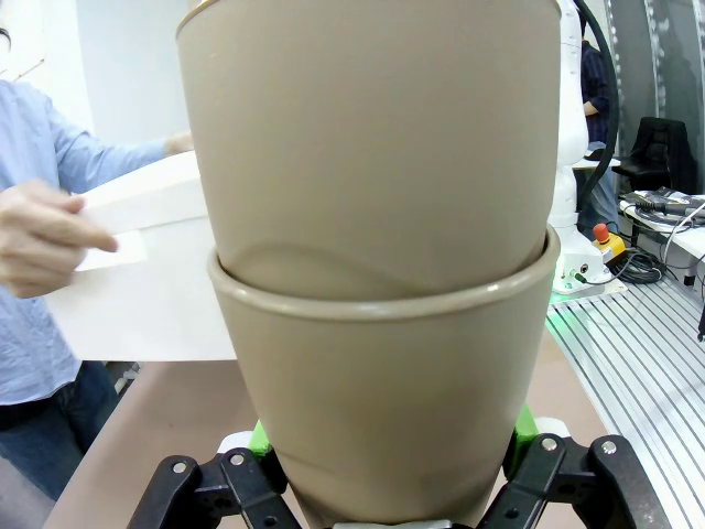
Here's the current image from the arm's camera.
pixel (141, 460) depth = 385 mm.
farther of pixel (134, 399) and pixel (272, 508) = Pixel (134, 399).
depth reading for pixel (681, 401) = 460 mm.
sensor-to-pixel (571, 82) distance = 620 mm.
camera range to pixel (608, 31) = 2749 mm.
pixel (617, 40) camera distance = 2688 mm.
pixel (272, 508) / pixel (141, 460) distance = 417 mm.
